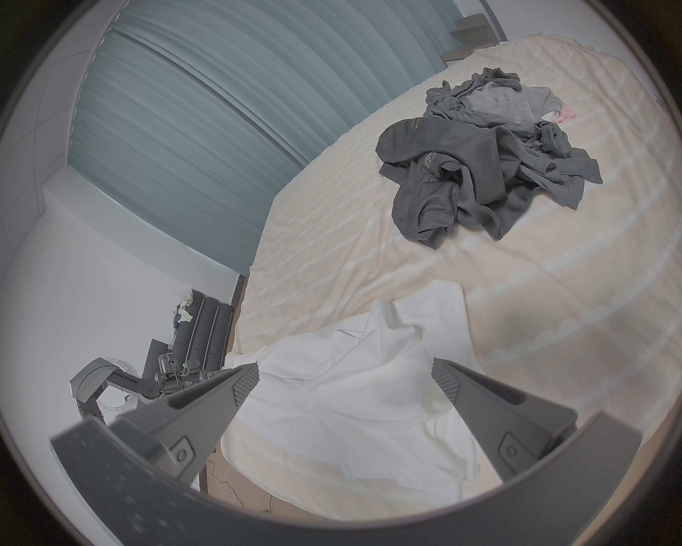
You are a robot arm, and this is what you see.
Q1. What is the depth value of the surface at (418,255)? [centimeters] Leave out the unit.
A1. 27.7

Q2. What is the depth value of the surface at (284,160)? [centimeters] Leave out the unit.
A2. 130.0

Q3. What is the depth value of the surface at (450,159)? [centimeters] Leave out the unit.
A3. 18.4

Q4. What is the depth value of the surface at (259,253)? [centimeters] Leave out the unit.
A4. 84.9

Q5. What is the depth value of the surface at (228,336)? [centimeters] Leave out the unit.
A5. 178.7

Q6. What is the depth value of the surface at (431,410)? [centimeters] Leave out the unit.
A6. 16.6

